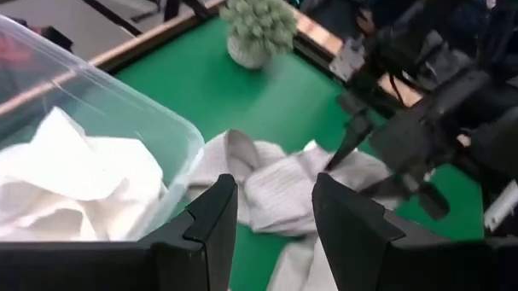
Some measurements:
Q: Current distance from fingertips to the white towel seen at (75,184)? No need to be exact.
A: Approximately 0.20 m.
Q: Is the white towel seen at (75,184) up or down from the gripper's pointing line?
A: Down.
